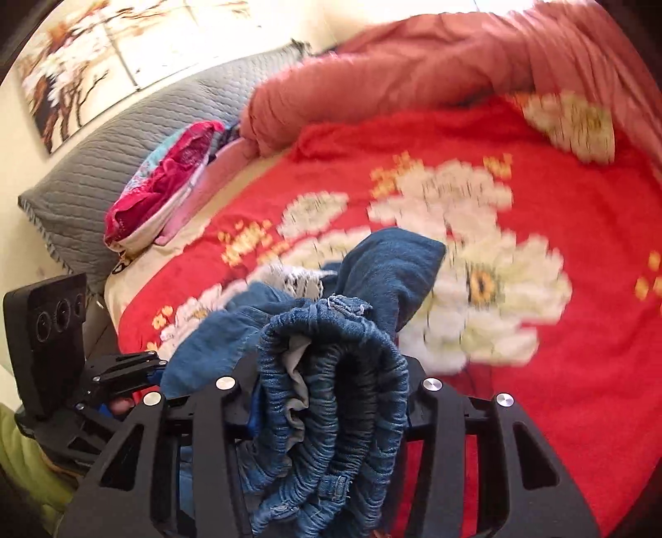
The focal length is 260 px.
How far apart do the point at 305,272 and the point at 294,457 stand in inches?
5.29

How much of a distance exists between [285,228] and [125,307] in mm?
399

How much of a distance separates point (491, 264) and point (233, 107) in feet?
4.770

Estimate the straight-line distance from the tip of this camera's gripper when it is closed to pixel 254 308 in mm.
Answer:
58

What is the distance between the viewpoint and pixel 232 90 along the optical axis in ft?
3.577

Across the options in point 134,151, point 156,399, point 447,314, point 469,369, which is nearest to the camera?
point 156,399

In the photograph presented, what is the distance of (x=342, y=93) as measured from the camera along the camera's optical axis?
0.480 metres

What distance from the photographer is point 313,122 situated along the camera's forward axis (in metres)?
0.606

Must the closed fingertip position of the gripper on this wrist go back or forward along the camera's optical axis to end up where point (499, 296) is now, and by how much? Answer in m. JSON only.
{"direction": "forward", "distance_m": 0.027}

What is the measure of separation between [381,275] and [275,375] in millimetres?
73

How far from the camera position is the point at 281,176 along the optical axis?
527 millimetres

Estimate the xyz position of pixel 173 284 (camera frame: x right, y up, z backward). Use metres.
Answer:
(-0.260, -0.021, -0.368)

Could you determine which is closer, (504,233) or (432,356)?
(432,356)

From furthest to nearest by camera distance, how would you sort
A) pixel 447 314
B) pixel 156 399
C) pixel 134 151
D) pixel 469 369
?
pixel 134 151 > pixel 447 314 > pixel 469 369 > pixel 156 399

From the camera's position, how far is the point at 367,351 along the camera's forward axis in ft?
0.259

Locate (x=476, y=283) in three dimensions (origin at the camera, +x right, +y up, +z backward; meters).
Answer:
(0.114, -0.009, -0.172)

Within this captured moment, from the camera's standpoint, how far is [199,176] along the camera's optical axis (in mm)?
805

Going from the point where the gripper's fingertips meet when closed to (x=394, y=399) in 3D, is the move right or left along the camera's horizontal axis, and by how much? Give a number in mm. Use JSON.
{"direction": "right", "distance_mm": 21}

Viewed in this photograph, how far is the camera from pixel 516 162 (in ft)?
0.825

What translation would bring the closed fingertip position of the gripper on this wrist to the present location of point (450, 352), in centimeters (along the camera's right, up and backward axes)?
(7.7, -1.5, -1.5)

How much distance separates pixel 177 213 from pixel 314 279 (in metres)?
0.736

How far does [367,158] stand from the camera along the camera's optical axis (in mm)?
432

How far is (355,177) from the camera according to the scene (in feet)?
1.288

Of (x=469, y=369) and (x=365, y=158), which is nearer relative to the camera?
(x=469, y=369)

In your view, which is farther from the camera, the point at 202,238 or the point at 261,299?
the point at 202,238

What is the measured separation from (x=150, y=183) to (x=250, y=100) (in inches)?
17.41

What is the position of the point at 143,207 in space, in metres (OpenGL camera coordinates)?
(-0.572, 0.200, -0.613)
